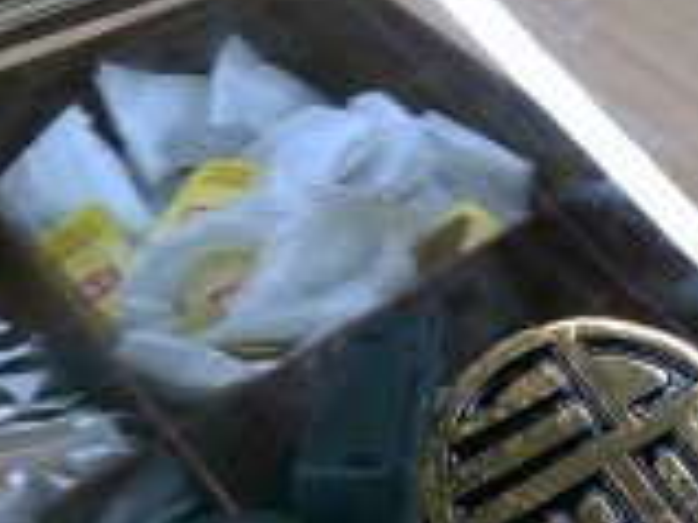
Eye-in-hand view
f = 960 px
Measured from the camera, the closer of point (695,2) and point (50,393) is point (50,393).
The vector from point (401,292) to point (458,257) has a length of 0.019 m.
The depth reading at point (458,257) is 0.239 m.
